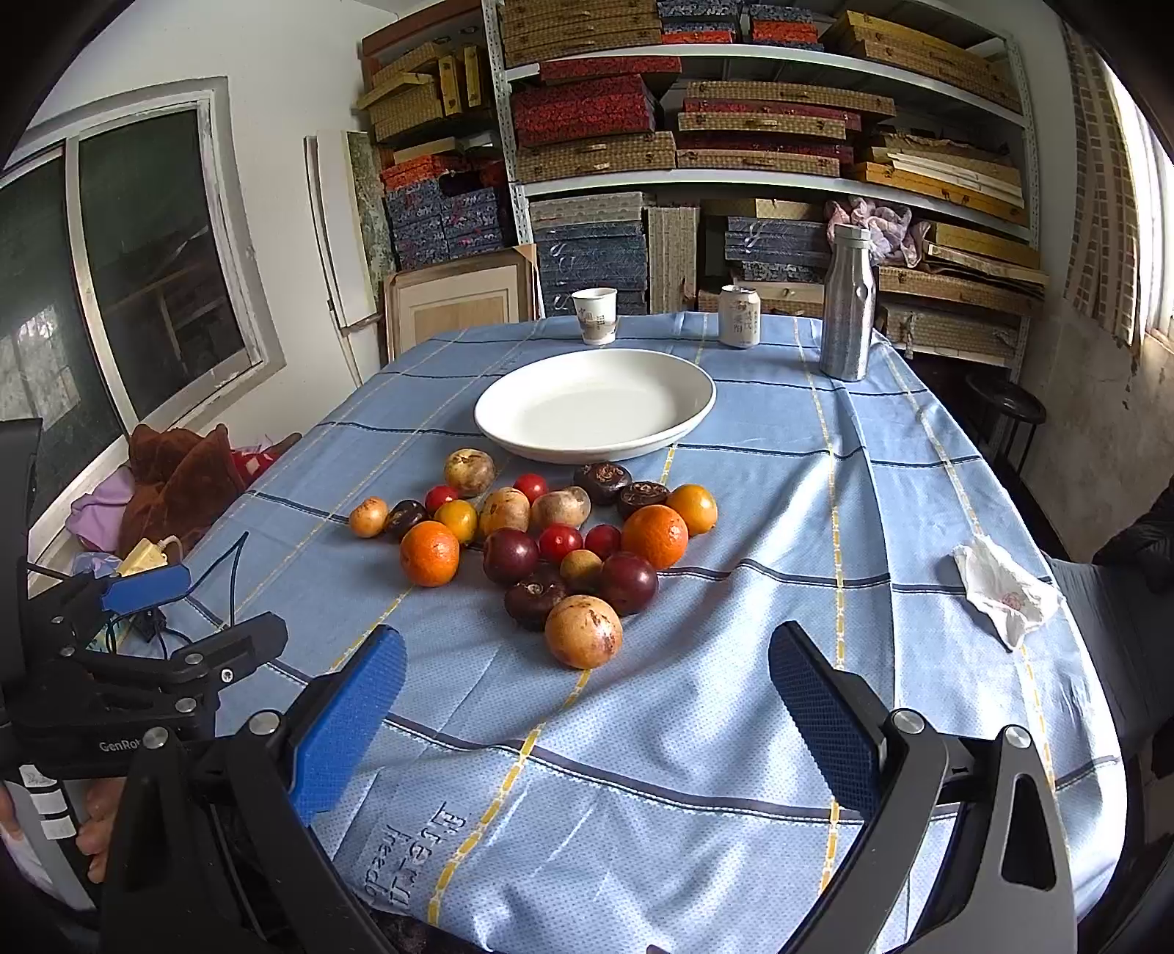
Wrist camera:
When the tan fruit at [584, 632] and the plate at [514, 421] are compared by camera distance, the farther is the plate.
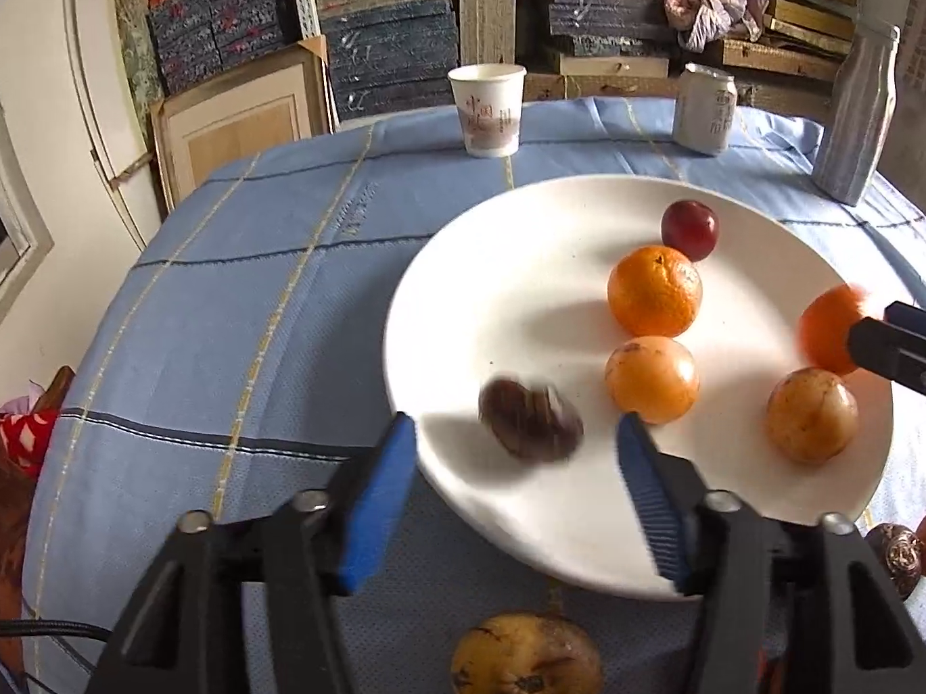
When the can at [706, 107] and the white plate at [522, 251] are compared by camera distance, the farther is the can.
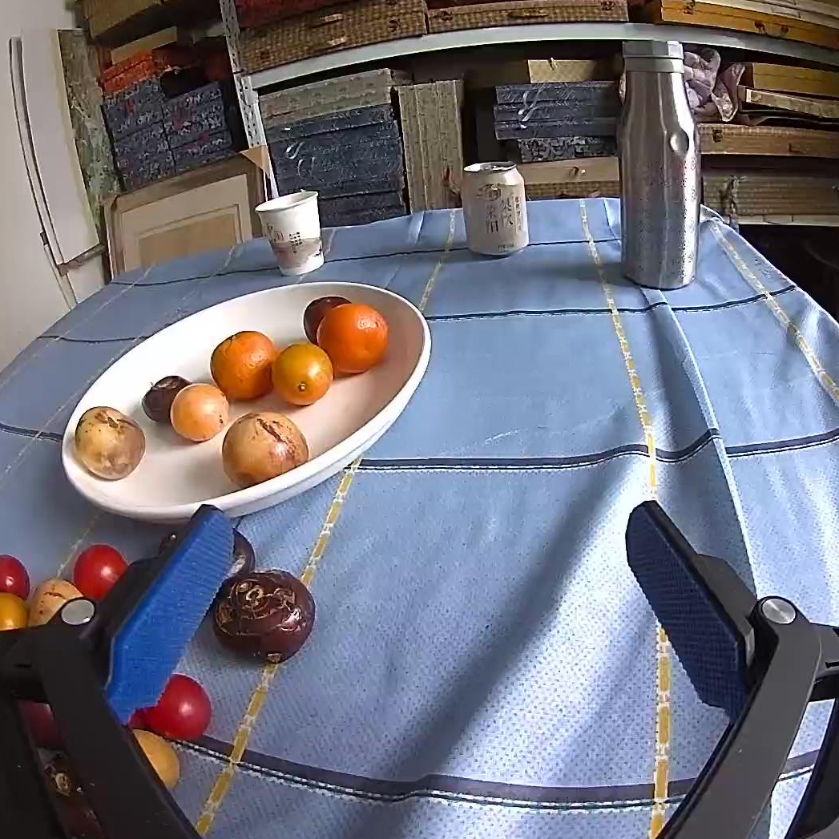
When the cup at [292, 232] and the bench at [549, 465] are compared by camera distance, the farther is the cup.
